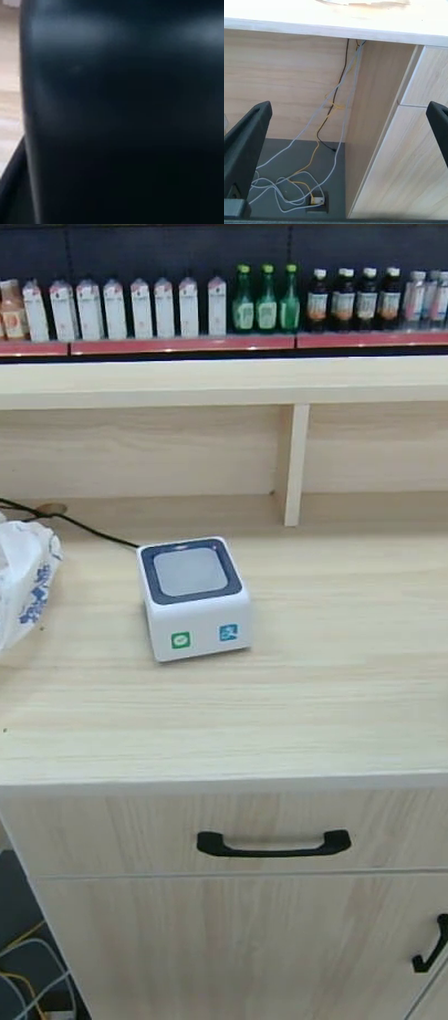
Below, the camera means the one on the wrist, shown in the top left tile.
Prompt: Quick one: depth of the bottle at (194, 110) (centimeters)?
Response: 5.0 cm

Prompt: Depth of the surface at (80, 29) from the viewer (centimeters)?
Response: 5.0 cm

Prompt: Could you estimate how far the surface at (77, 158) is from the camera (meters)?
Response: 0.053 m

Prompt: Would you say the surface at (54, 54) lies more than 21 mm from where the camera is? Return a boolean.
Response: true

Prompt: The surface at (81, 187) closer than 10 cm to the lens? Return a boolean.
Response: true

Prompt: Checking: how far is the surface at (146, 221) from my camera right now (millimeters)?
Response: 59 mm

